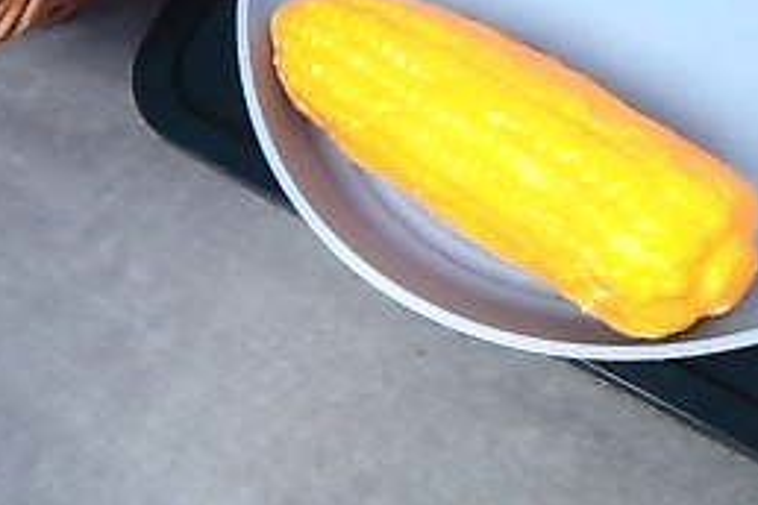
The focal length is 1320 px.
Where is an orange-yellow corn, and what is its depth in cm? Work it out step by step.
Location: (500, 136)
Endpoints: (287, 6), (744, 293)
Size in the image = √((744 − 287)² + (293 − 6)²) = 540 px
True size ≈ 13.3 cm
Distance = focal length × true size ÷ size in the image = 1320 × 13.3 ÷ 540 = 32.5 cm
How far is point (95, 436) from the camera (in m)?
0.37
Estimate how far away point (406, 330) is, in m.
0.34
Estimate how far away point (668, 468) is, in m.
0.31
